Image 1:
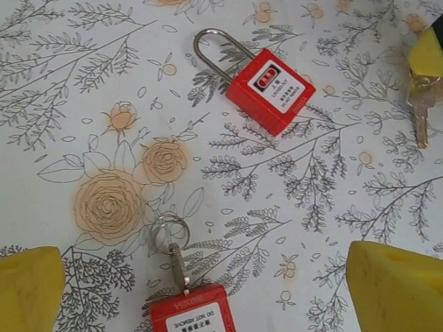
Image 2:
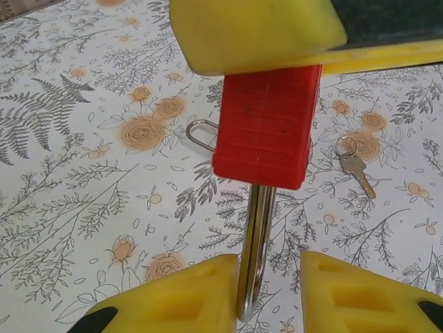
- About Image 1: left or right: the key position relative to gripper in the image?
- Right.
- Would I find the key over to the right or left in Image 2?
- Right.
